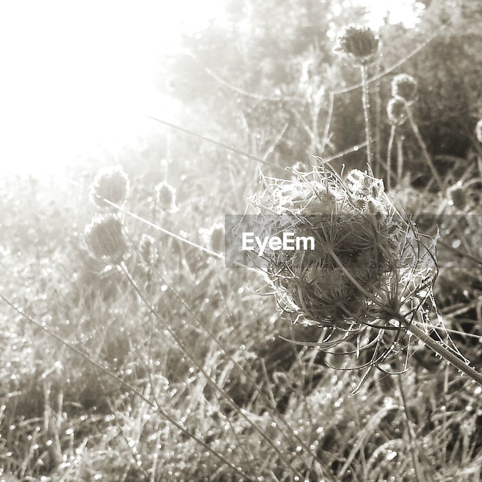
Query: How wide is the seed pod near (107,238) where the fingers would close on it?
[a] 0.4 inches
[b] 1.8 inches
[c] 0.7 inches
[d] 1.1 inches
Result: d
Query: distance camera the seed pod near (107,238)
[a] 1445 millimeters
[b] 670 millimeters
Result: b
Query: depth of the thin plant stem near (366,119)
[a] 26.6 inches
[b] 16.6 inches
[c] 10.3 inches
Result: a
